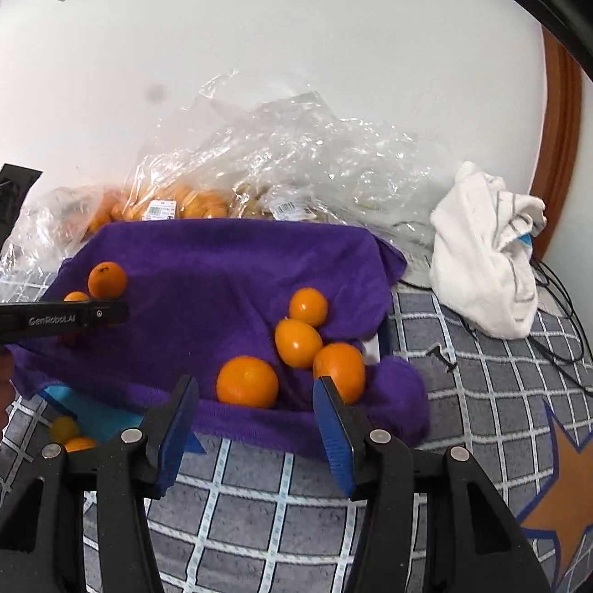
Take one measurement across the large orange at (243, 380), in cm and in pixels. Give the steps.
Physical span ≈ 3.9 cm
Edge pixels: (217, 377), (278, 385)
Span in the image = √((278 - 217)² + (385 - 377)²) = 62 px
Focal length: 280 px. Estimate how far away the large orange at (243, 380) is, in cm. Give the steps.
Depth = focal length × physical span / span in the image = 280 × 3.9 / 62 = 17.6 cm
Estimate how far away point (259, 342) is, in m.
0.217
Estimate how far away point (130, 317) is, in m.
0.250
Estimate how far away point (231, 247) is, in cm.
30.0
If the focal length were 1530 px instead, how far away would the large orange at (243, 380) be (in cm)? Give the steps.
Depth = focal length × physical span / span in the image = 1530 × 3.9 / 62 = 96.2 cm
